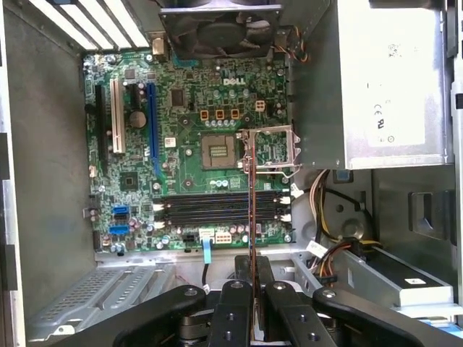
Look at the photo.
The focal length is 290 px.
> 0.8 inches of clearance, enough for the processor chip at [218, 147]? True or false?
False.
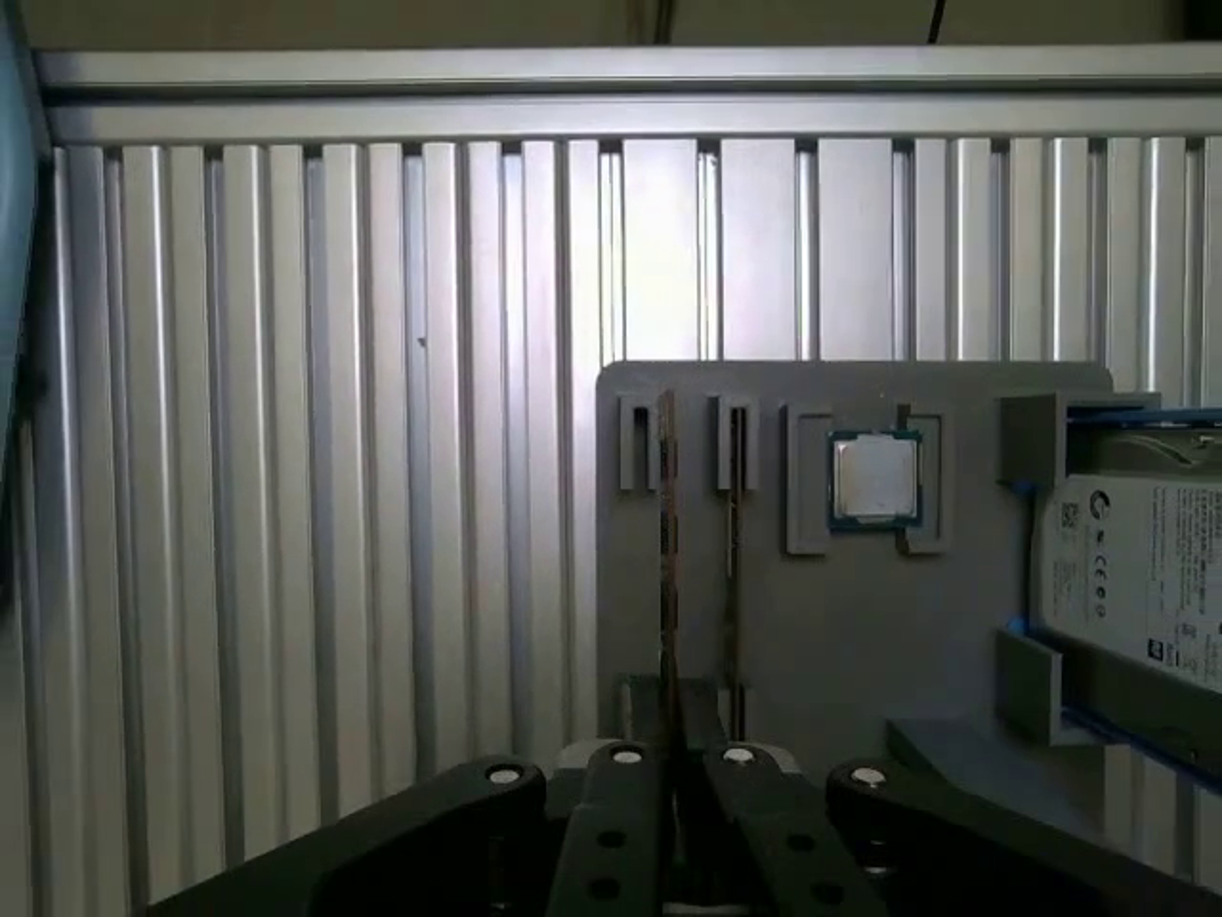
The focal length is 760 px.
> 0.9 inches of clearance, enough for the square silver processor chip at [875, 467]? True or false?
False.
